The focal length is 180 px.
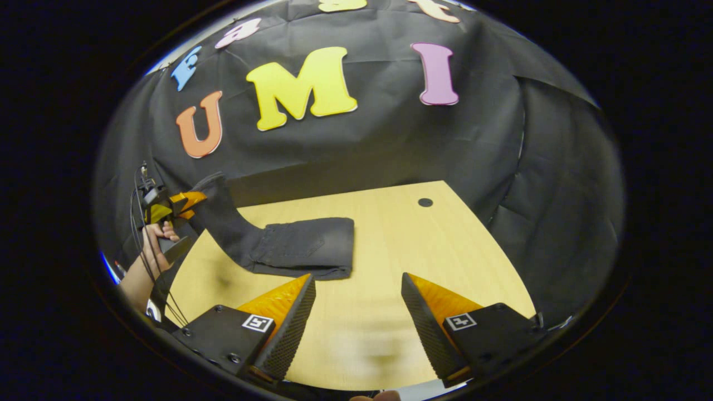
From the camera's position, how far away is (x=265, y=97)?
478 millimetres

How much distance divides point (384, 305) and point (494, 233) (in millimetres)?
945

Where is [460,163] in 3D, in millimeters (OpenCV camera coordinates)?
(452, -206, 675)

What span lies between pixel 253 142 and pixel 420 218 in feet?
2.315

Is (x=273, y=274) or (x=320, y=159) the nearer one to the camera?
(x=273, y=274)

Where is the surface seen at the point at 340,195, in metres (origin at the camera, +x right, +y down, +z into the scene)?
(-0.075, -0.048, 0.783)

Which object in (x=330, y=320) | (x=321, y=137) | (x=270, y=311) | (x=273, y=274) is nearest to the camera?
(x=270, y=311)

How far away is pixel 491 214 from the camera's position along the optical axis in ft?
2.768

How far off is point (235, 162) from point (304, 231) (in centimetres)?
48.8

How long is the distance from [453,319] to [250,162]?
2.649 feet

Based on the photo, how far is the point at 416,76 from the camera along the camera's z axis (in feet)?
1.469

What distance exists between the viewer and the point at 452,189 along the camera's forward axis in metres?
0.753

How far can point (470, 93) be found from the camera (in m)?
0.459

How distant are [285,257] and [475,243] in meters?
0.535

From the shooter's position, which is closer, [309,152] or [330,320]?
[330,320]

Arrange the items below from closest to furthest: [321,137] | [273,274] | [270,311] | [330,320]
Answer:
1. [270,311]
2. [330,320]
3. [273,274]
4. [321,137]

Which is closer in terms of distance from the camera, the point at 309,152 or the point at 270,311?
the point at 270,311

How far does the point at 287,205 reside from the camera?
30.43 inches

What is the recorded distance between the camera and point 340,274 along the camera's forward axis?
1.354 feet

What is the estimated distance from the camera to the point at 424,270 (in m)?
0.391

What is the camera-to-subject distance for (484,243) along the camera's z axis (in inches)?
15.97

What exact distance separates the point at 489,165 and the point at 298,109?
33.70 inches

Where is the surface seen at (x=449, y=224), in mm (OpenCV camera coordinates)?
(291, 69, 512)
